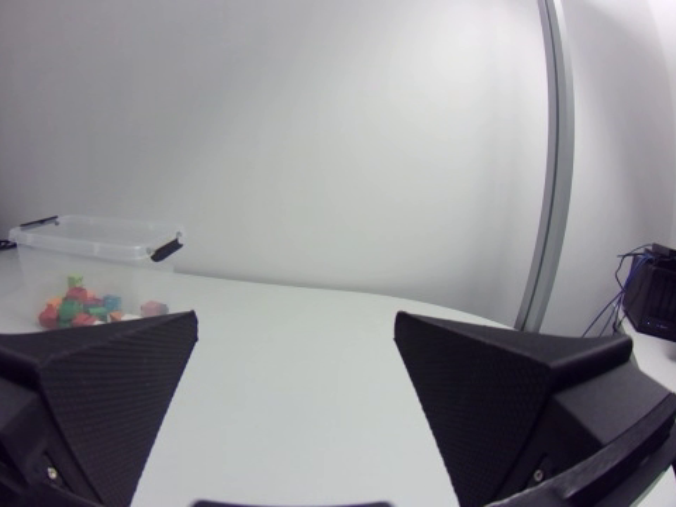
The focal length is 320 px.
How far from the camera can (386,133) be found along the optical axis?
29.72 inches

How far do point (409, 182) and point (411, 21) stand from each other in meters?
0.451

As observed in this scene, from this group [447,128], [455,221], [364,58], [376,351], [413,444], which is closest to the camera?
[413,444]

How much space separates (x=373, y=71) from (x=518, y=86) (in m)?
0.459

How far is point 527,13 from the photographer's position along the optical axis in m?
0.690

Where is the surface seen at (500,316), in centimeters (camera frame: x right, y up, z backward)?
(52.5, -20.3, -92.2)

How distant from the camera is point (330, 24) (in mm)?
668

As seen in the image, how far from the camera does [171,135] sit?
69.9 cm

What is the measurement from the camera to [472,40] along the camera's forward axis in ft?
2.321

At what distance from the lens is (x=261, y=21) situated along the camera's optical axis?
2.122 feet

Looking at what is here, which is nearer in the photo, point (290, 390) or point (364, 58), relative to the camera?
point (290, 390)

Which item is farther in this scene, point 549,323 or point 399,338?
point 549,323

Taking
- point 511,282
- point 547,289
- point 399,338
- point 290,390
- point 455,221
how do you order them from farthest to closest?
point 511,282, point 455,221, point 547,289, point 290,390, point 399,338

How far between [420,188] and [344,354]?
481mm

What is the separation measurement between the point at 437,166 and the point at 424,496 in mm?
734

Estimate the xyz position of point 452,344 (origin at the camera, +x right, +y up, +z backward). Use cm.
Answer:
(3.2, -2.5, -8.1)

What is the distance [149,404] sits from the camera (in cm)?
7.2

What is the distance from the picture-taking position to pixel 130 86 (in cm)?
64.6

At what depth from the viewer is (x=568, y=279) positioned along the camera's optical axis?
0.887m

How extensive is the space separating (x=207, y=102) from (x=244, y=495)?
0.799 m

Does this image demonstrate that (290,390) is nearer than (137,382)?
No

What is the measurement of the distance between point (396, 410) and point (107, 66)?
105.7 cm

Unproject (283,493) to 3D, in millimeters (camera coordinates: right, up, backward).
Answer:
(-42, -226, -236)
